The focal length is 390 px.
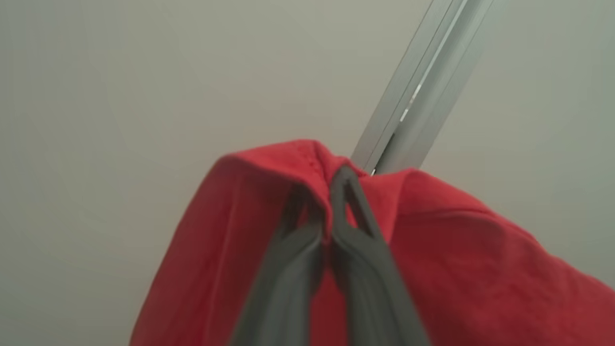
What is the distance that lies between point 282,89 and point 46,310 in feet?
0.883

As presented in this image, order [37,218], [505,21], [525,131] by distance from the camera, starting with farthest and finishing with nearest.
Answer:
[525,131] > [505,21] > [37,218]

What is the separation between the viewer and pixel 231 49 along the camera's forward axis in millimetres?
312

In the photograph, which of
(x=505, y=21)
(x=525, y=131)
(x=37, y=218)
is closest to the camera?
(x=37, y=218)

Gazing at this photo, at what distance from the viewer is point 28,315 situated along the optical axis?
335mm

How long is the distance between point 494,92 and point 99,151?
361mm

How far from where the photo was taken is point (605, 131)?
16.33 inches

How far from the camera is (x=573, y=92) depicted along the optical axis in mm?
390

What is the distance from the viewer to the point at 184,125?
0.321 m

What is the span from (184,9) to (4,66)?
0.436 feet

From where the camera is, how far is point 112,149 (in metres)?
0.314

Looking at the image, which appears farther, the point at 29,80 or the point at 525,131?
the point at 525,131

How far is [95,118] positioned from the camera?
30.4 centimetres

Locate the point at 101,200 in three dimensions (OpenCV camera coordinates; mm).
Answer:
(-165, 22, 323)

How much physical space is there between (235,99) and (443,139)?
0.208 meters

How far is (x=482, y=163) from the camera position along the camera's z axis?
1.321 ft

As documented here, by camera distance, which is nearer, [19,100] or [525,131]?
[19,100]

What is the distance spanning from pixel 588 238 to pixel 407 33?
1.193 ft

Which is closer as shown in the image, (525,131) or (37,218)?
(37,218)

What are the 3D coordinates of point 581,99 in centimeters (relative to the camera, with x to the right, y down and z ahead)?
(29.5, -7.9, 39.4)

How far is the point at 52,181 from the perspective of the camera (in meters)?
0.311

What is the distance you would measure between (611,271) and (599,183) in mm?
144

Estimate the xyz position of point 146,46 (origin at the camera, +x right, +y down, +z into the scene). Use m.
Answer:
(-0.122, -0.096, 0.298)
